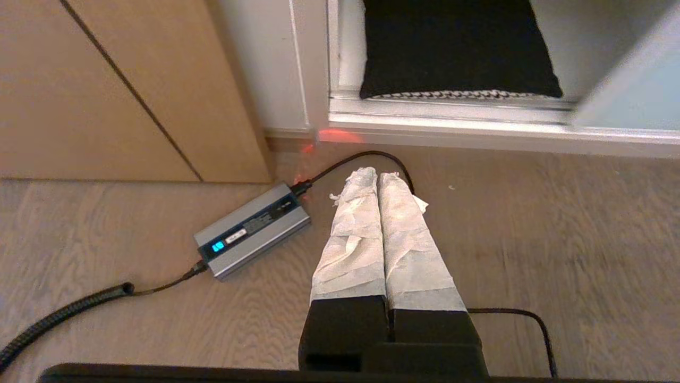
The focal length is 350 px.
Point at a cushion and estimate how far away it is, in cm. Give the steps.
Location: (456, 48)
Edge pixels: (366, 49), (547, 49)
Apparent size = 547 - 366 = 181 px
True size: about 40.7 cm
Distance from the camera = focal length * true size / apparent size = 350 * 40.7 / 181 = 78.7 cm
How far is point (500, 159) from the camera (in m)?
0.838
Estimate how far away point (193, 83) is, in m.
0.500
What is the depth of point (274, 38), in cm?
57.4
